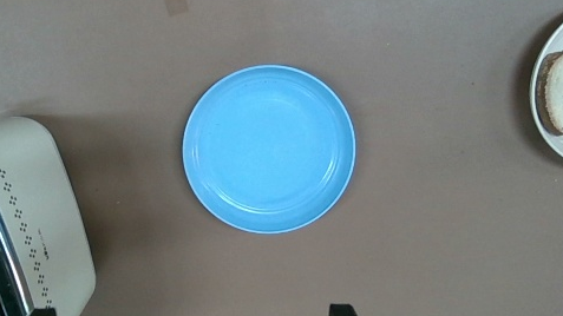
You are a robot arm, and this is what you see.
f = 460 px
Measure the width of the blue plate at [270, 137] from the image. about 199 mm
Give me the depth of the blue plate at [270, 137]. about 541 mm
